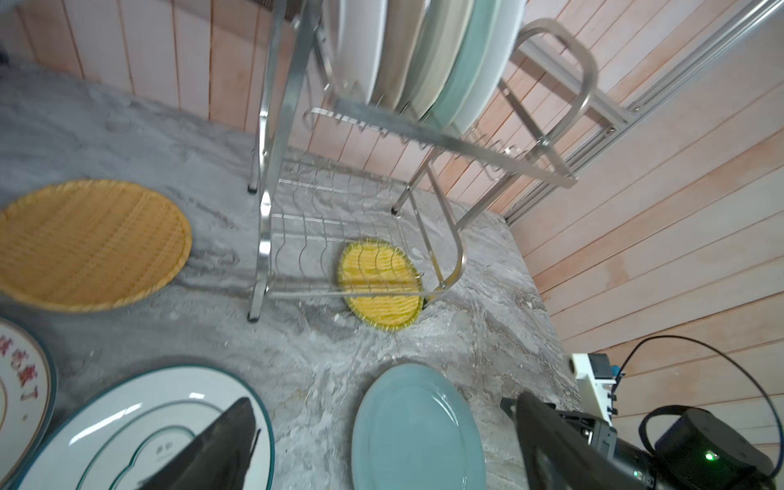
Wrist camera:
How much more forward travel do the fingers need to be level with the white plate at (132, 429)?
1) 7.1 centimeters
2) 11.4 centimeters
2
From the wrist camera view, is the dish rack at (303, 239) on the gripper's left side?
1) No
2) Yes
2
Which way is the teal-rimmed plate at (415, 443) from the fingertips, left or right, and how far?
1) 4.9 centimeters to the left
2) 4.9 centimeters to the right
2
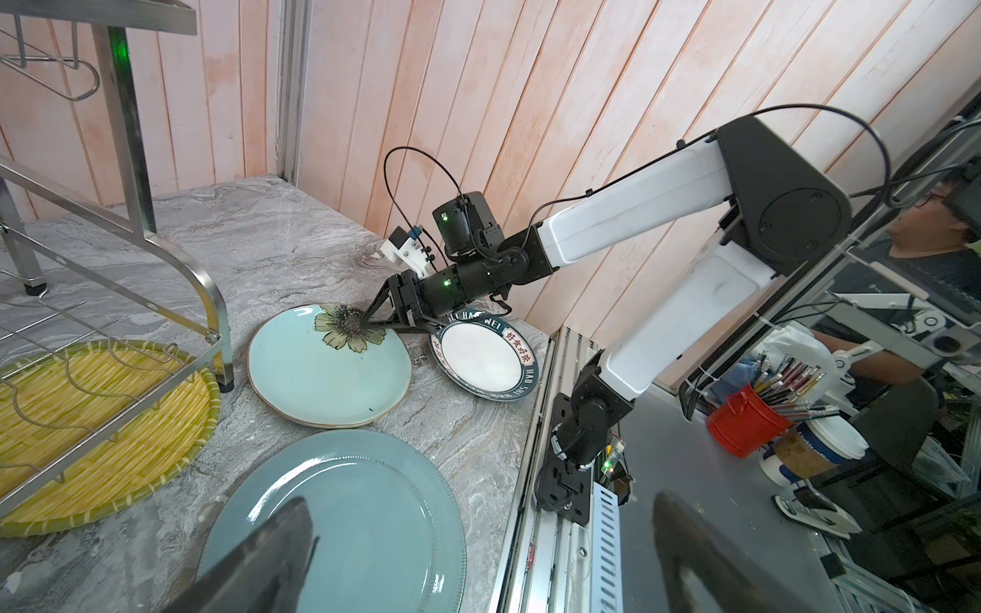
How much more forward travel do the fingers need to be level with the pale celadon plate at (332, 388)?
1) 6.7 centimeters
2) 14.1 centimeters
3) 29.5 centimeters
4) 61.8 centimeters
3
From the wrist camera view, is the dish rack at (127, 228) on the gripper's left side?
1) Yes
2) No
1
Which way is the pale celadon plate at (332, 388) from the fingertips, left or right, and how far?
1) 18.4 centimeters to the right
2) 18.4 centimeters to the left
2
